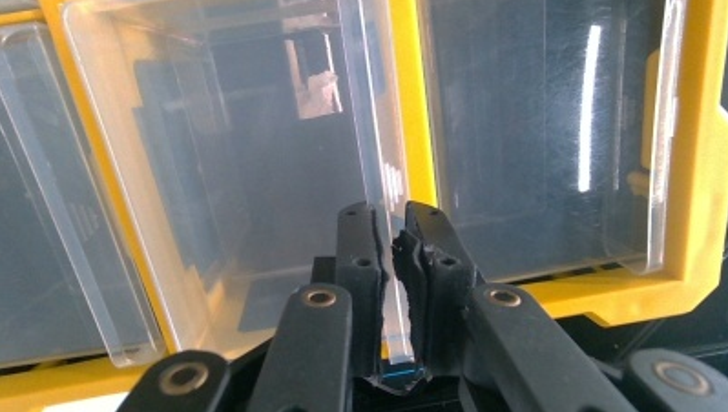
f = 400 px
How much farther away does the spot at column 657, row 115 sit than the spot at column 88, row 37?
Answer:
around 3.5cm
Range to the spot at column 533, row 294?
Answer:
around 14.7cm
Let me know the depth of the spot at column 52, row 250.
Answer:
around 13.5cm
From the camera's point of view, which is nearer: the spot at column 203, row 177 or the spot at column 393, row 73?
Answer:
the spot at column 393, row 73
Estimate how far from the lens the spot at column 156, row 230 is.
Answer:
around 11.8cm
